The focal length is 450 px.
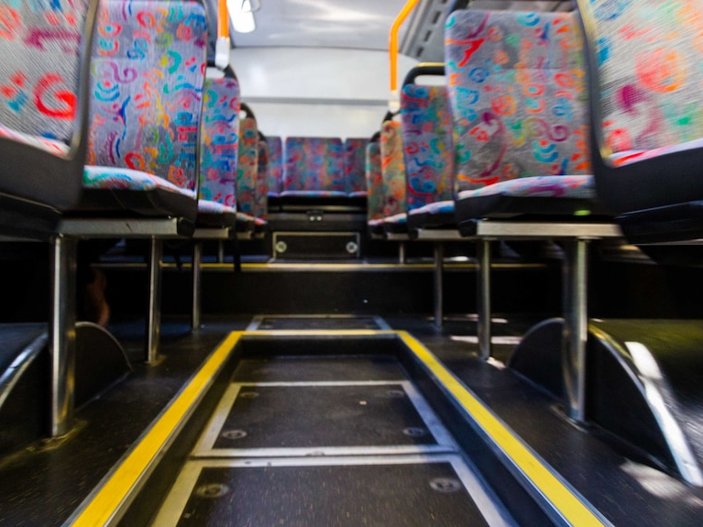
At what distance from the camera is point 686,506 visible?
2.19 feet

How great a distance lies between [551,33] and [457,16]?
0.36 meters

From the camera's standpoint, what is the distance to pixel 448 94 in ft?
4.50

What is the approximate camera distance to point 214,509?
0.82m

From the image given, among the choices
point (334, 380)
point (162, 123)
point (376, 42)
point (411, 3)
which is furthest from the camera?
point (376, 42)

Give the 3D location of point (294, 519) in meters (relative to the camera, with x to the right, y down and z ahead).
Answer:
(-0.10, 0.45, 0.78)

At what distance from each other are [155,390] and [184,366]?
251 mm

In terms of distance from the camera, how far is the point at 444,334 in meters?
2.03

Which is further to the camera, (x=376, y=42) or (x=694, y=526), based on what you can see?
(x=376, y=42)

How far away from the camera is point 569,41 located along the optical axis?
5.01ft

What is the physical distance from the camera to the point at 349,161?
16.4 feet

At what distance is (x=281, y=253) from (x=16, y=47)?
3.15 m

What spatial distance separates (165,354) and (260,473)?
0.80 metres

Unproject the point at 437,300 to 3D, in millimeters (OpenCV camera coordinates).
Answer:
(429, 183, 2245)

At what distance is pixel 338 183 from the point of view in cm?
506

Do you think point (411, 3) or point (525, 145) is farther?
point (411, 3)

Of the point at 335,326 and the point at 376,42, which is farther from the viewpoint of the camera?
the point at 376,42

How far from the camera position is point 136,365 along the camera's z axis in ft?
4.67

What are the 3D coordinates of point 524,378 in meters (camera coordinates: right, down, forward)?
(0.51, 0.34, 1.32)

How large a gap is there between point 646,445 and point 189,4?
1684 millimetres

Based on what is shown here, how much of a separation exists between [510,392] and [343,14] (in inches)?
204

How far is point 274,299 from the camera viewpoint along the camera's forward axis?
262 centimetres

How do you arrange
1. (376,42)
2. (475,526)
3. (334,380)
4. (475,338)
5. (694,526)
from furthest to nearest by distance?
(376,42), (475,338), (334,380), (475,526), (694,526)
